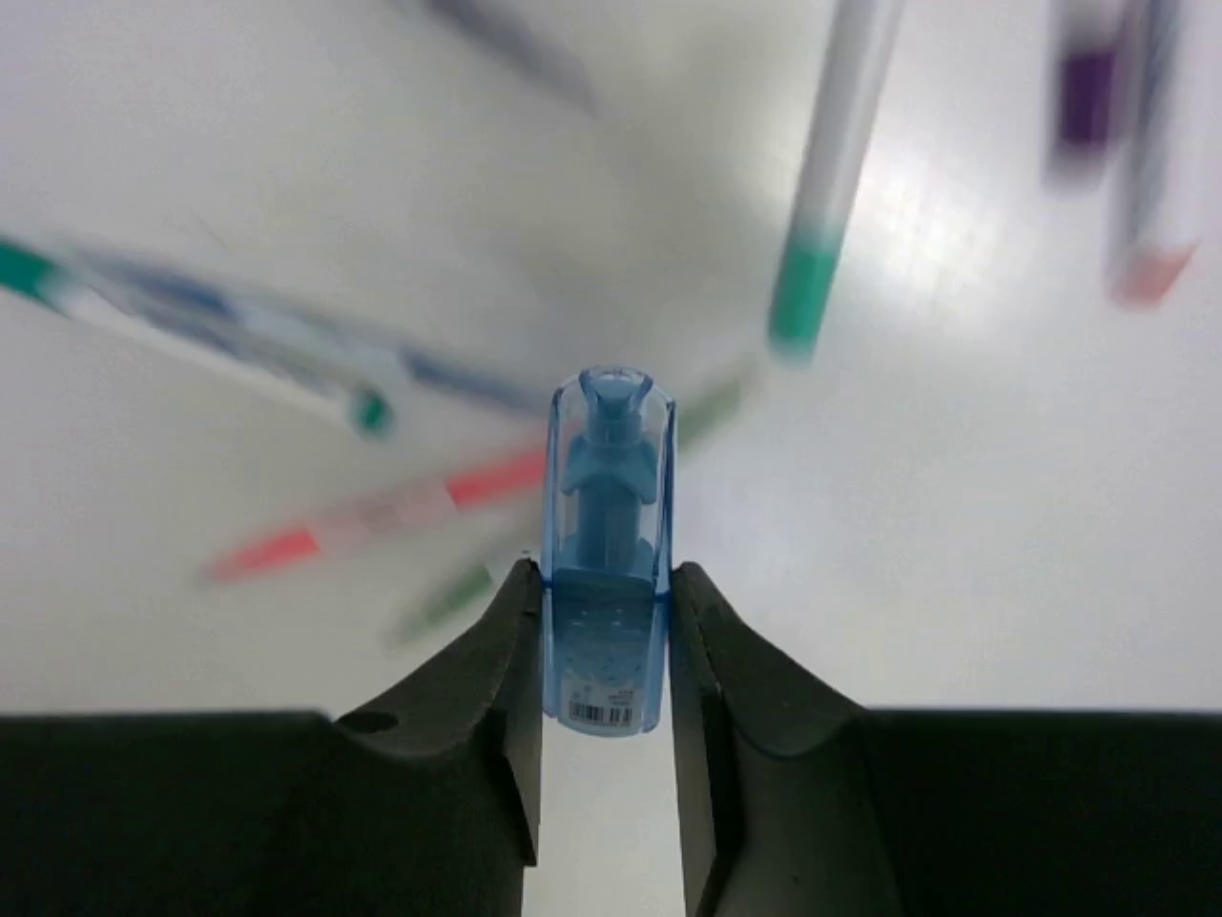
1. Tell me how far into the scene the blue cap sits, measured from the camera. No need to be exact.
13 centimetres
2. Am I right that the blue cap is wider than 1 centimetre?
yes
